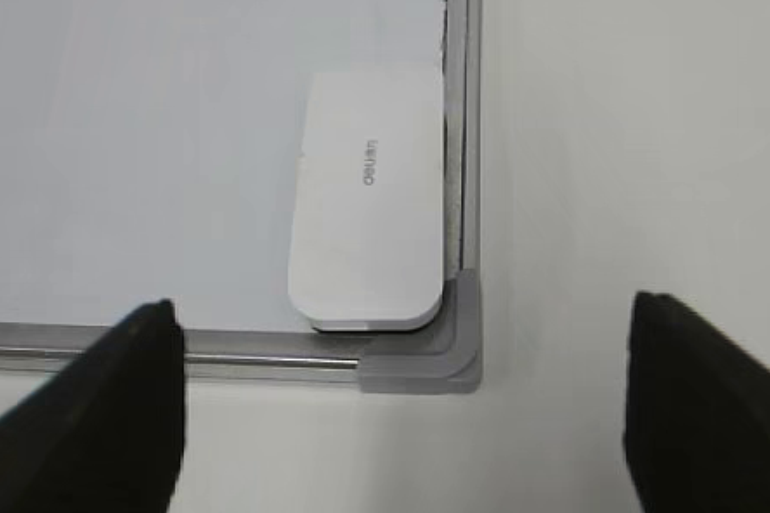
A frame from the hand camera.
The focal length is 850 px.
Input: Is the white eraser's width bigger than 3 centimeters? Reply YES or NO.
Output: YES
